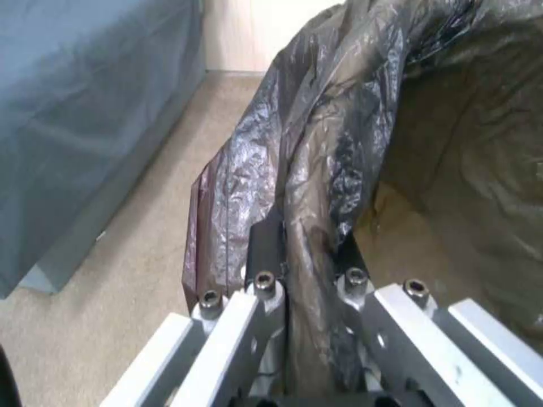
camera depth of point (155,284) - 50.7 cm.
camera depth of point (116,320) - 46.6 cm.
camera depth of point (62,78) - 42.2 cm.
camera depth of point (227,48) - 100.1 cm.
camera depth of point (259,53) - 99.8 cm.
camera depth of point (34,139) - 38.1 cm.
